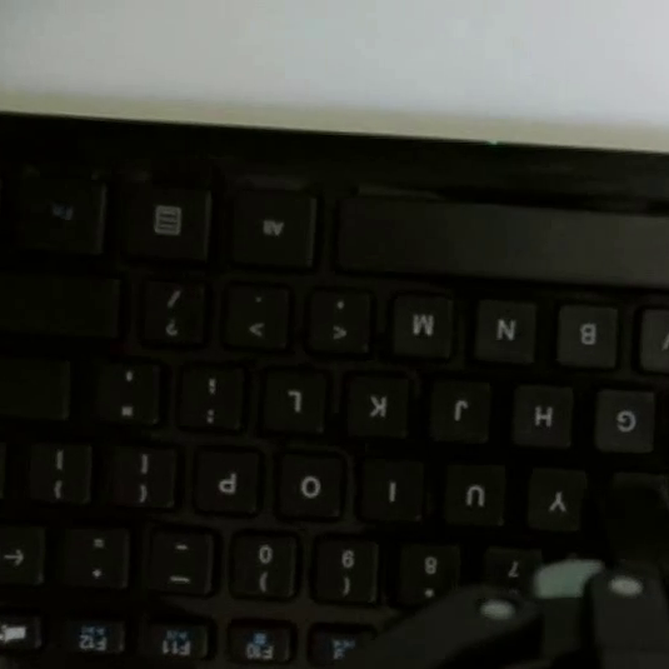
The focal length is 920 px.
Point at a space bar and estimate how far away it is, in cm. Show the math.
Pixel: (403, 238)
Endpoints: (578, 283), (582, 212)
Span in the image = √((582 − 578)² + (283 − 212)²) = 71 px
Real span ≈ 1.6 cm
Depth = focal length × real span ÷ span in the image = 920 × 1.6 ÷ 71 = 20.7 cm
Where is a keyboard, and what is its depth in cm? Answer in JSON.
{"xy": [130, 394], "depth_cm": 20.8}
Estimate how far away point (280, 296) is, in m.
0.207
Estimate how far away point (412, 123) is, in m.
0.223
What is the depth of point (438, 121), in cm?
22.3
